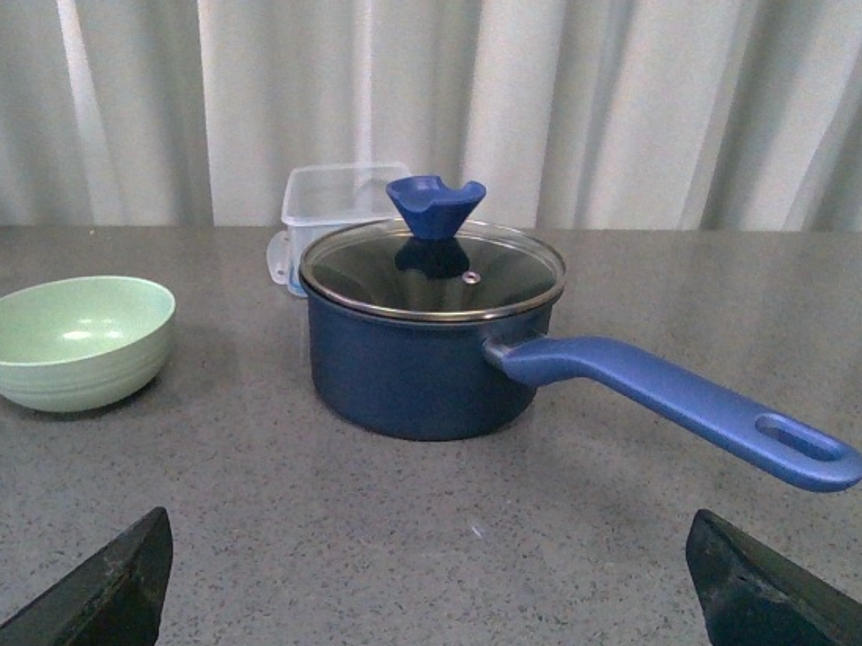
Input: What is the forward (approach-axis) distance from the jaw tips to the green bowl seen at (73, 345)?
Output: around 347 millimeters
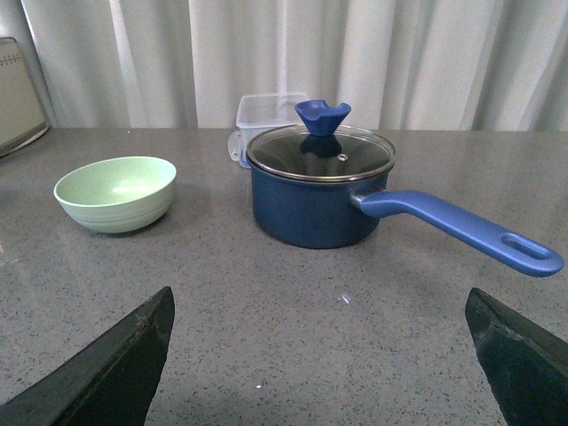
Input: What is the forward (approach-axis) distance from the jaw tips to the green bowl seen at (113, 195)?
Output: around 343 millimeters
